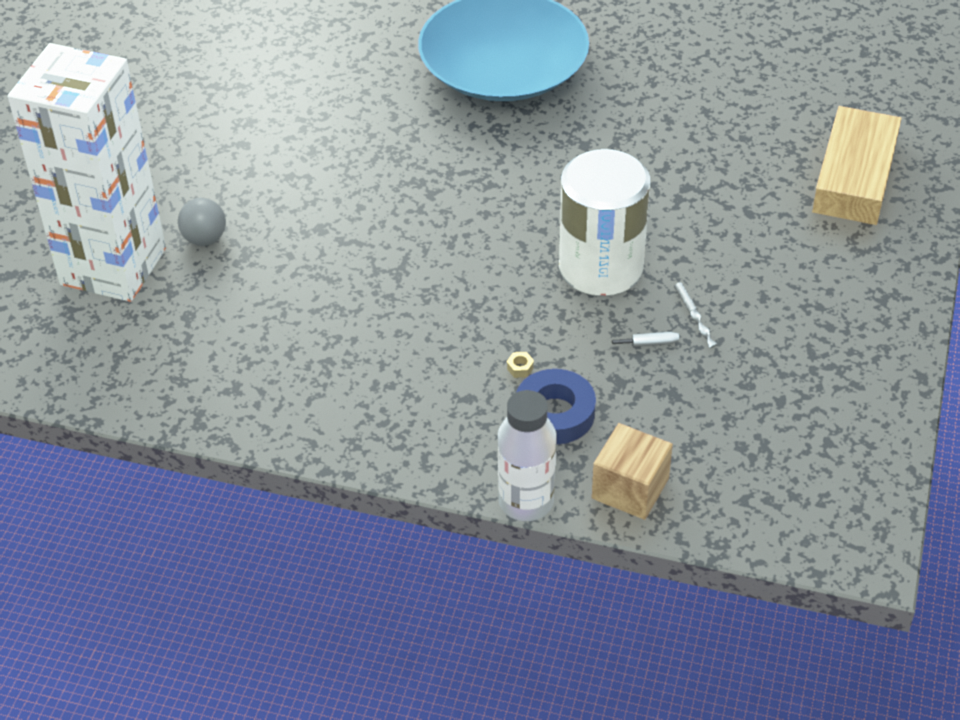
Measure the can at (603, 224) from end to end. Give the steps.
Physical span ≈ 12.5 cm
Opposite edges: (602, 295), (606, 150)
Apparent span = √((606 − 602)² + (295 − 150)²) = 145 px
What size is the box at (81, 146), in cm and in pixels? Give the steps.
Physical span ≈ 22.6 cm
Opposite edges: (60, 46), (113, 297)
Apparent span = √((113 − 60)² + (297 − 46)²) = 257 px
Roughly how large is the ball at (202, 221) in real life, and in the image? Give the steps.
Physical span ≈ 4.1 cm
Opposite edges: (202, 198), (202, 245)
Apparent span = 245 − 198 = 47 px
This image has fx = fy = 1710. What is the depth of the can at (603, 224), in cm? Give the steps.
Distance = focal length × physical span ÷ apparent span = 1710 × 12.5 ÷ 145 = 147.4 cm
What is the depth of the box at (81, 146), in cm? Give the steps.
Distance = focal length × physical span ÷ apparent span = 1710 × 22.6 ÷ 257 = 150.4 cm
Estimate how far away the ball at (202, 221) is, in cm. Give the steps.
Distance = focal length × physical span ÷ apparent span = 1710 × 4.1 ÷ 47 = 149.2 cm
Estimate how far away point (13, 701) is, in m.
2.11
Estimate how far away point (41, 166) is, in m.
1.40
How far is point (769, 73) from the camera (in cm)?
169.1
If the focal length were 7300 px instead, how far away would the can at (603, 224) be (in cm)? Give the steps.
Distance = focal length × physical span ÷ apparent span = 7300 × 12.5 ÷ 145 = 629.3 cm
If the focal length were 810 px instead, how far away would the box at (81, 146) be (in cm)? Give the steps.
Distance = focal length × physical span ÷ apparent span = 810 × 22.6 ÷ 257 = 71.2 cm
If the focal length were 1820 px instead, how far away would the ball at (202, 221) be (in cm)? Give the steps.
Distance = focal length × physical span ÷ apparent span = 1820 × 4.1 ÷ 47 = 158.8 cm
